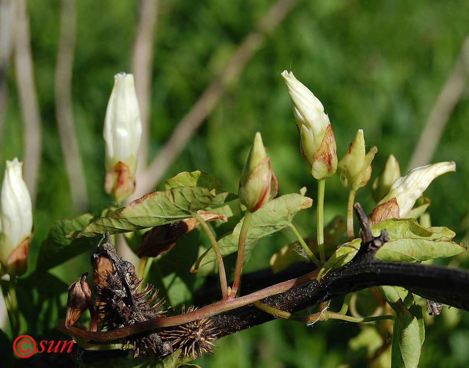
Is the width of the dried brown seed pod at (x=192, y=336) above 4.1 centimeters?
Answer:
no
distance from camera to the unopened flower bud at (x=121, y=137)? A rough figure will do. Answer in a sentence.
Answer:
Its depth is about 26 centimeters.
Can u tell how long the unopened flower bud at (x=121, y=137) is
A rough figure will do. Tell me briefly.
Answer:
around 5 centimeters
